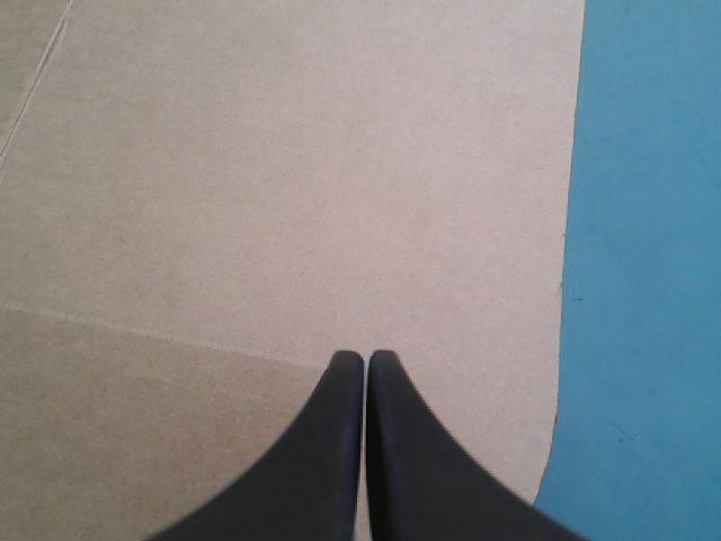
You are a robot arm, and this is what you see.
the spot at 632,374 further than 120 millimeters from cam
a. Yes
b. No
a. Yes
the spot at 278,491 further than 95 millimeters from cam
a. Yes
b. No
b. No
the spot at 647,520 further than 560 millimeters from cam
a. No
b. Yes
a. No
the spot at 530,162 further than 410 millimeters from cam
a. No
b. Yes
a. No
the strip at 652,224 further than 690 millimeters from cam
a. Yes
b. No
b. No
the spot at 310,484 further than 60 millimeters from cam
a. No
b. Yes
b. Yes
